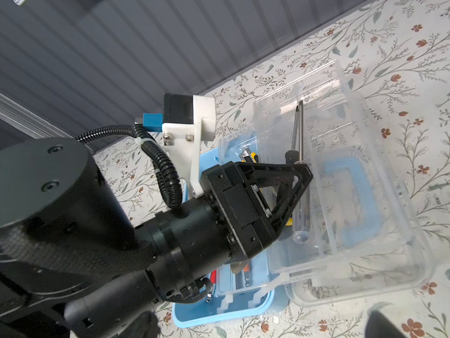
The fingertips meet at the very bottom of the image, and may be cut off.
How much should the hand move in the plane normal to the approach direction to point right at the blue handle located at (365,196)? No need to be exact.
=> right 15 cm, then down 9 cm
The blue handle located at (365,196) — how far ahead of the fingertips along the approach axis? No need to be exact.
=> roughly 25 cm
